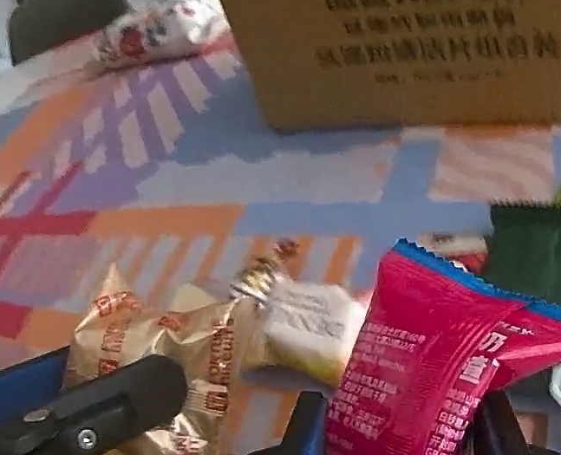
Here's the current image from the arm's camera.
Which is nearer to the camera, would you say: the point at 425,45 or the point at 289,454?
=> The nearer to the camera, of the point at 425,45 and the point at 289,454, is the point at 289,454.
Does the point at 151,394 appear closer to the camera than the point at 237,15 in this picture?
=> yep
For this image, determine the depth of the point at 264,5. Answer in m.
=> Looking through the camera, the point at 264,5 is about 0.28 m away.
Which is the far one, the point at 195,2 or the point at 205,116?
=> Of the point at 195,2 and the point at 205,116, the one with the larger depth is the point at 195,2.
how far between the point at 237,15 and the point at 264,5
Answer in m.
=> The direct distance between the point at 237,15 and the point at 264,5 works out to 0.02 m.
